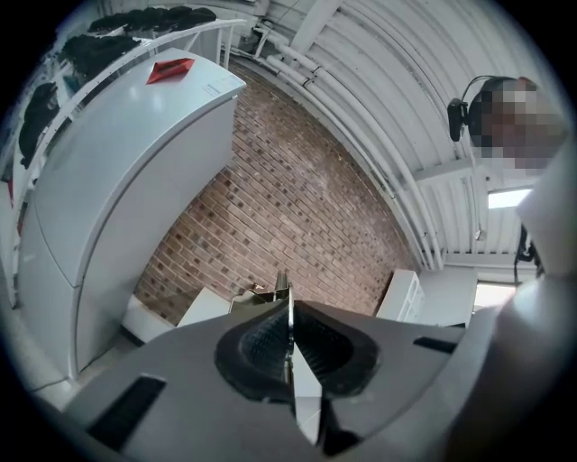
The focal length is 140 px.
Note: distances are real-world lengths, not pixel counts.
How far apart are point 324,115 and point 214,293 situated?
191.7cm

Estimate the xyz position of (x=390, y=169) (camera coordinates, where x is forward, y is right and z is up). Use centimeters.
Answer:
(120.9, 109.2, 68.5)

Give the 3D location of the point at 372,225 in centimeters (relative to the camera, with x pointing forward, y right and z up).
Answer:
(141.5, 93.7, 7.5)

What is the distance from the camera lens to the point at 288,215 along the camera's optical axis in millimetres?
1014

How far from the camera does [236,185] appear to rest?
87.1 centimetres

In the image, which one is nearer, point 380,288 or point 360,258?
point 360,258

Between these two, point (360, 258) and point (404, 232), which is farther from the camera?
point (404, 232)

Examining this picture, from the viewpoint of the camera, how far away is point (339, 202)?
122.2 cm

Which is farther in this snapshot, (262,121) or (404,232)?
(404,232)

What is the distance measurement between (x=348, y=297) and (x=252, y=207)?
1.22m

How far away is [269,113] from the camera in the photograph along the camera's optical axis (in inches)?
38.88

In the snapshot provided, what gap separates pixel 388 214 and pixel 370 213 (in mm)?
435

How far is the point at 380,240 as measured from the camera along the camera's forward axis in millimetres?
1470

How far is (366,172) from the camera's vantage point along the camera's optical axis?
4.739 feet

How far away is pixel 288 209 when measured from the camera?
3.334ft

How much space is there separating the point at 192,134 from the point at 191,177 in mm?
247

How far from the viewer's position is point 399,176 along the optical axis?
126.5cm

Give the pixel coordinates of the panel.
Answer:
[290,299]
